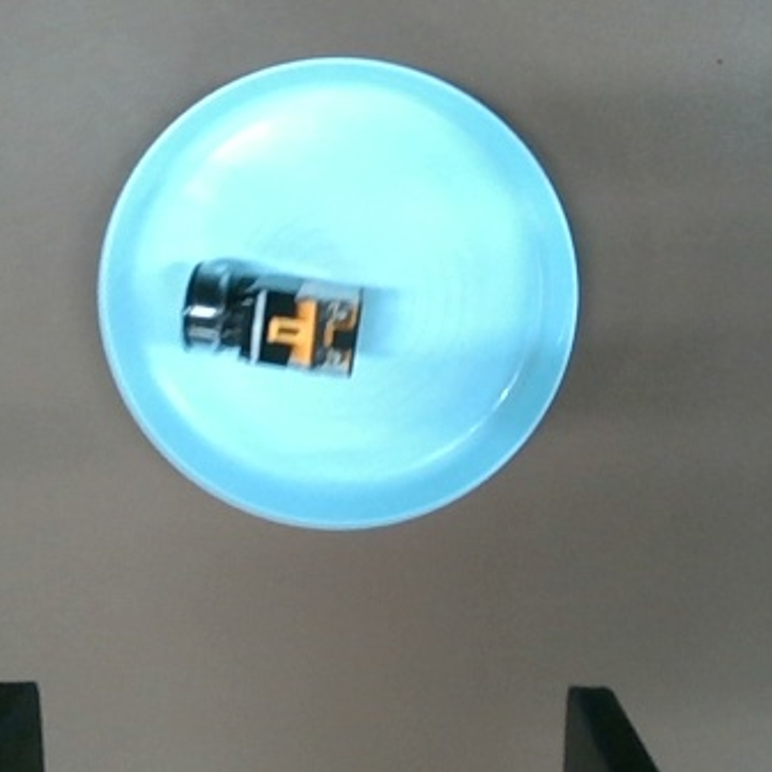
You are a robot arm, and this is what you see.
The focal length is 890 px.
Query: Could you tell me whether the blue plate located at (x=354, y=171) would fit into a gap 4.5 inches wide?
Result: no
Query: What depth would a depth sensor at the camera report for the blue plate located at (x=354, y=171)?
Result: 13.5 inches
